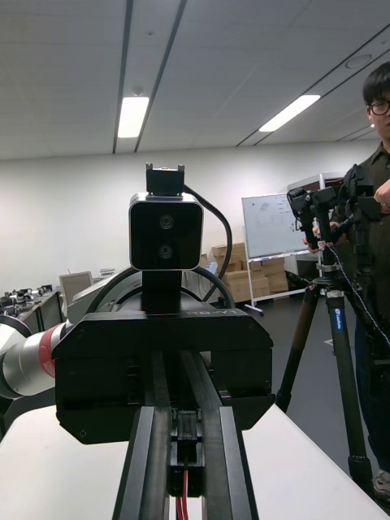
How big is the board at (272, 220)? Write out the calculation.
Physical span ≈ 88.2 cm
Edge pixels: (270, 195), (276, 253)
Span in pixels = √((276 − 270)² + (253 − 195)²) = 58 px
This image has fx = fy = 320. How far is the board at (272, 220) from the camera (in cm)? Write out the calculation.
Depth = focal length × physical span / span in pixels = 320 × 88.2 / 58 = 486.6 cm
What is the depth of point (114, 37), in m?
2.510
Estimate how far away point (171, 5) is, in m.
2.256
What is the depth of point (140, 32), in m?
2.495
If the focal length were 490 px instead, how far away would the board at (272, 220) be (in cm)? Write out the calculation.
Depth = focal length × physical span / span in pixels = 490 × 88.2 / 58 = 745.1 cm
